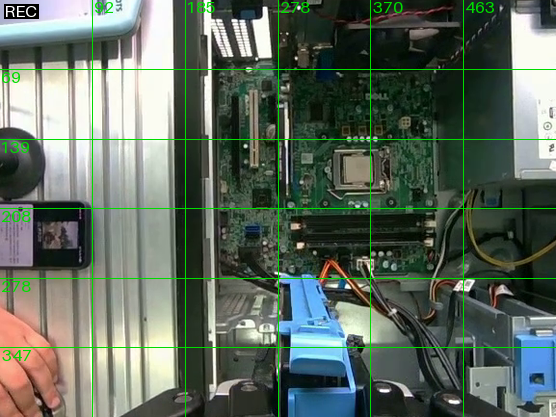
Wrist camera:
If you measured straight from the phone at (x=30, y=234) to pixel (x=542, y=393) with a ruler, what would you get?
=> approximately 52.3 cm
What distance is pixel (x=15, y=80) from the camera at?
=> approximately 45.9 cm
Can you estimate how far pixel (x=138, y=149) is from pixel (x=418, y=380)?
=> approximately 43.0 cm
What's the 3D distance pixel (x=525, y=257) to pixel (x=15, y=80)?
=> approximately 63.5 cm
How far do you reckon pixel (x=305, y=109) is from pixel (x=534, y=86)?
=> approximately 22.2 cm
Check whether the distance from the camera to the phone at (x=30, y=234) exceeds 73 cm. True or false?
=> false
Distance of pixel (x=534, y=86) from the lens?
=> approximately 28.9 cm
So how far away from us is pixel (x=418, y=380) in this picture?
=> approximately 44.3 cm
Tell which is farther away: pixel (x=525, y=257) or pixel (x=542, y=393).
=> pixel (x=525, y=257)
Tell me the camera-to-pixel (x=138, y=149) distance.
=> approximately 45.3 cm
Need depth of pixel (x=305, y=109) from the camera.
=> approximately 43.4 cm
